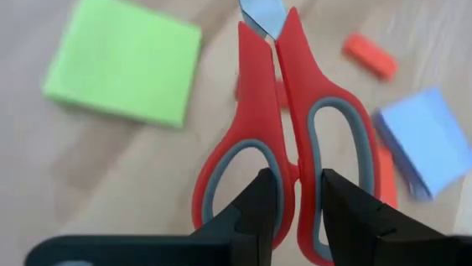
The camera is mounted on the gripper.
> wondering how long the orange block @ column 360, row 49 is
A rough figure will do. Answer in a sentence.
At full length, the orange block @ column 360, row 49 measures close to 50 millimeters.
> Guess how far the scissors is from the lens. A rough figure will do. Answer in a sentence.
In camera coordinates, the scissors has a depth of 103 millimeters.
